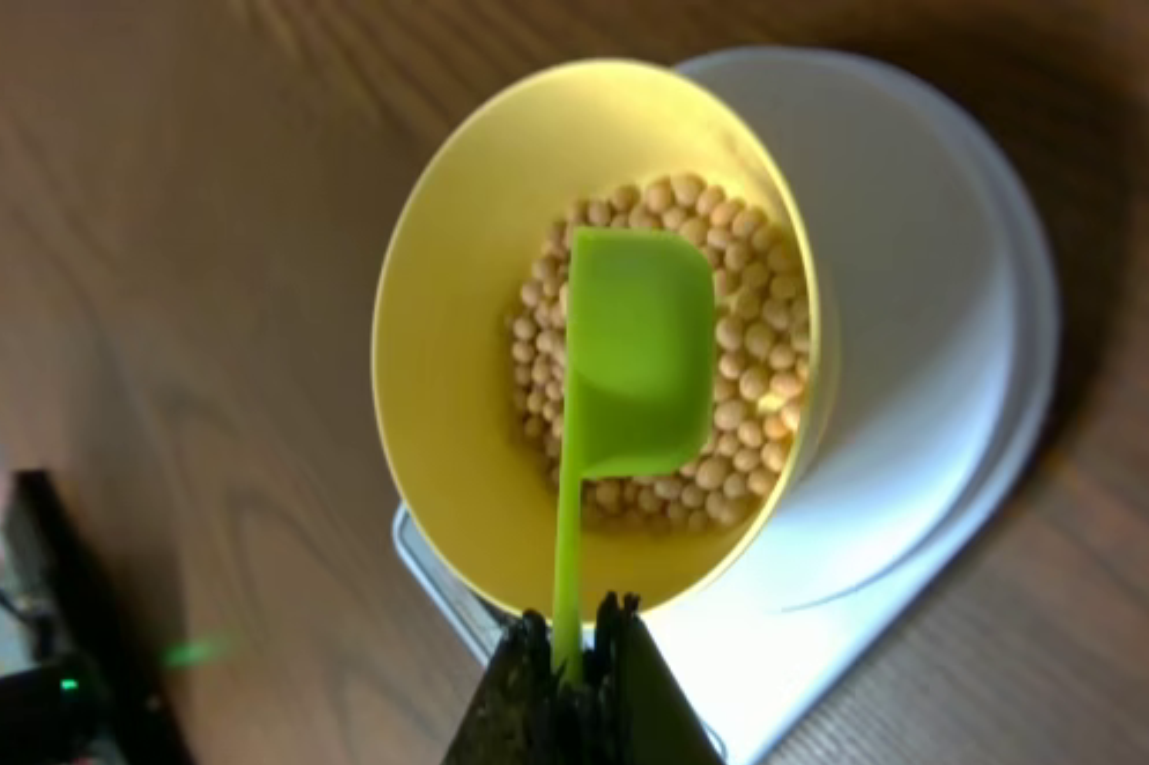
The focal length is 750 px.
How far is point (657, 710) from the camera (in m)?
0.068
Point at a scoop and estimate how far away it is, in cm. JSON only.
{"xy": [639, 338], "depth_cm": 11.7}
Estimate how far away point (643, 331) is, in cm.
11.7
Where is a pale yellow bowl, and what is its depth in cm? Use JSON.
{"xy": [597, 125], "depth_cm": 17.4}
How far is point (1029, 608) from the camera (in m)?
0.177
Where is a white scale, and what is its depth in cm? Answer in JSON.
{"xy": [912, 197], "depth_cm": 15.7}
